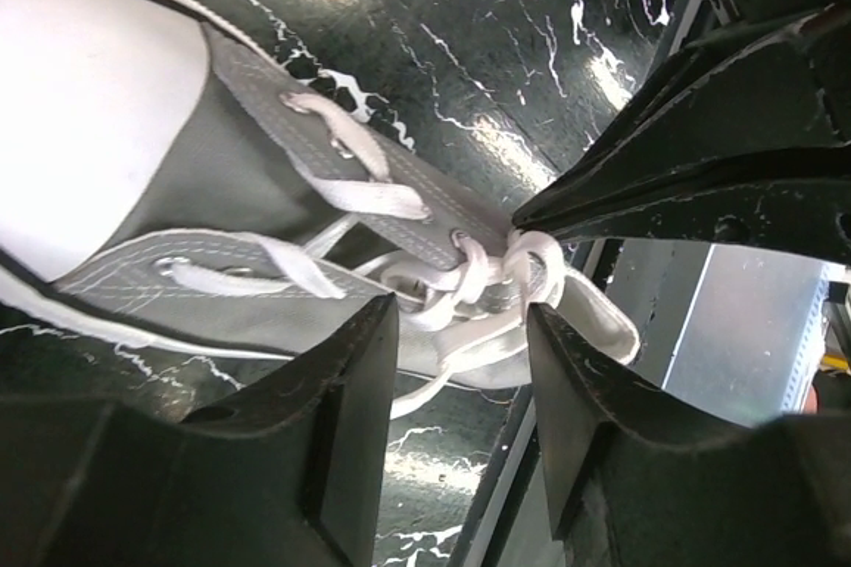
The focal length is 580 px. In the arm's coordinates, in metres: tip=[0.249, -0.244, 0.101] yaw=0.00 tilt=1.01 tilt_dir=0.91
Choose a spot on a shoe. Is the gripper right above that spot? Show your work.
Shoe: pixel (200, 208)
Going straight down, the gripper lands at: (387, 291)
Error right in the picture ~ -0.049 m
Error up in the picture ~ 0.026 m
Picture right, in the arm's axes = (cos(yaw), sin(yaw)) = (cos(0.00), sin(0.00)) = (1.000, 0.000)
Picture up, in the arm's axes = (-sin(yaw), cos(yaw)) = (0.000, 1.000)
Move = error right * picture right + error up * picture up = -0.049 * (1.000, 0.000) + 0.026 * (0.000, 1.000) = (-0.049, 0.026) m
Target = tip + move = (0.249, -0.244) + (-0.049, 0.026) = (0.200, -0.218) m
Length of the move = sqrt((-0.049)**2 + 0.026**2) = 0.055 m
Lined up (within 0.02 m)? 0.055 >= 0.02, so no
